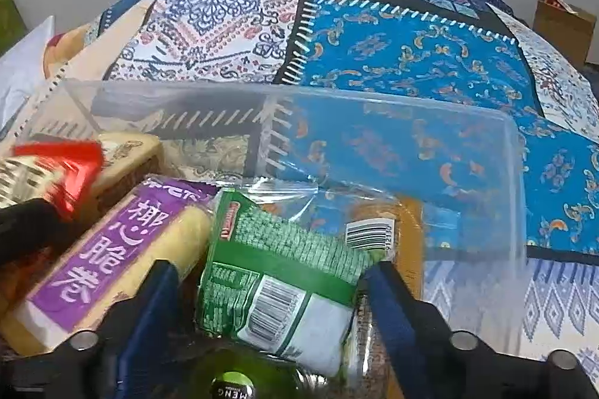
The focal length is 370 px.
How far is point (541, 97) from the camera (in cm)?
25.8
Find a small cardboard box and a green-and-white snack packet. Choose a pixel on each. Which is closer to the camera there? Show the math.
Small cardboard box: at (567, 31), depth ≈ 74.3 cm
Green-and-white snack packet: at (276, 288), depth ≈ 11.5 cm
Comparison: 11.5 < 74.3
Closer to the camera: green-and-white snack packet
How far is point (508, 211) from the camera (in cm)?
10.5
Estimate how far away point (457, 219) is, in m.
0.18
